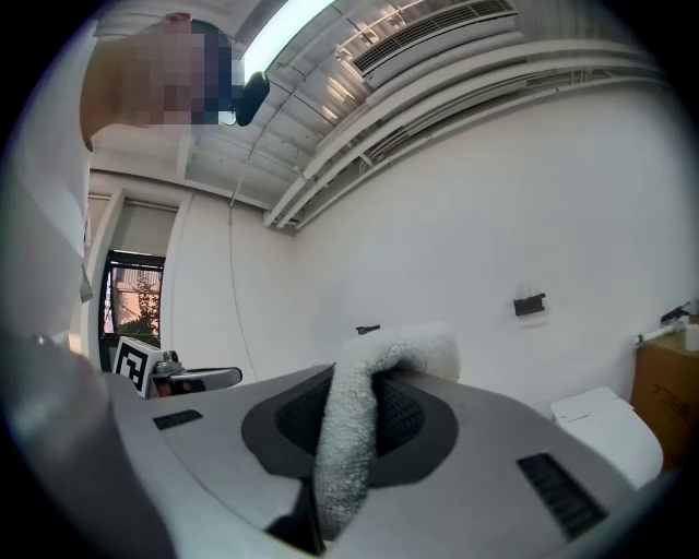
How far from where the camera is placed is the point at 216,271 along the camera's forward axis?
1.684 metres

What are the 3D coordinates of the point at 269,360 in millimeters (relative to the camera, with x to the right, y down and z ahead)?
(-1007, 1005, 1816)

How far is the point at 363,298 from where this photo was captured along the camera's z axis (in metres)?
1.625

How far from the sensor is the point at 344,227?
1933mm

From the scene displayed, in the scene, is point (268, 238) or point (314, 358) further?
point (268, 238)

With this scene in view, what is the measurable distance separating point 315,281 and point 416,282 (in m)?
1.342

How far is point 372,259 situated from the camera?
1.606 meters

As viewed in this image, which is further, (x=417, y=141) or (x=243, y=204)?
(x=243, y=204)

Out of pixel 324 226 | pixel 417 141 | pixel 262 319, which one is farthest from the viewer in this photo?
pixel 324 226

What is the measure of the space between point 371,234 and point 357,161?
1.190 m

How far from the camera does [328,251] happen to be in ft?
6.793

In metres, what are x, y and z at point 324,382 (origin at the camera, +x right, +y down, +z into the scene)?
(-0.013, 0.053, 0.077)

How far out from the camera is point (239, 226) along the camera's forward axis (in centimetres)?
203.3

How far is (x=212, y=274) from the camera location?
5.360 ft

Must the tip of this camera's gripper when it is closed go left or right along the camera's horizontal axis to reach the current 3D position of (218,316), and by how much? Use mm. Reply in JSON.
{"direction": "left", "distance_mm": 1491}

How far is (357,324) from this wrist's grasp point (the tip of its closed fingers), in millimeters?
1579

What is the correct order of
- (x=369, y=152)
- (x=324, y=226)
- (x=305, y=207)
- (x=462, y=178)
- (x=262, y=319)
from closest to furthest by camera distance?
(x=462, y=178), (x=369, y=152), (x=262, y=319), (x=324, y=226), (x=305, y=207)

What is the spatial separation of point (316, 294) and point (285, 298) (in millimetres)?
498

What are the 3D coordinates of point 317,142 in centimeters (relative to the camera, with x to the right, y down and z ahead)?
(-38.8, -162.9, 159.4)

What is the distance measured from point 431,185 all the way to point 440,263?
73.0 centimetres

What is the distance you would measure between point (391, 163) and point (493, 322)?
1799mm

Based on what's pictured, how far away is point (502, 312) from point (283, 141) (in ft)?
8.632

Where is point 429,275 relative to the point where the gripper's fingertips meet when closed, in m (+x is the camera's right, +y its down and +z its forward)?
(0.632, -0.089, 1.114)

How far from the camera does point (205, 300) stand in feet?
4.946

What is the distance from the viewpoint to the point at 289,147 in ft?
5.259

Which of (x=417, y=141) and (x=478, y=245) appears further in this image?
(x=417, y=141)

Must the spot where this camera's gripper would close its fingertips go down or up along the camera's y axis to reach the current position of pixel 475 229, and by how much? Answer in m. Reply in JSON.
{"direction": "up", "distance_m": 0.425}
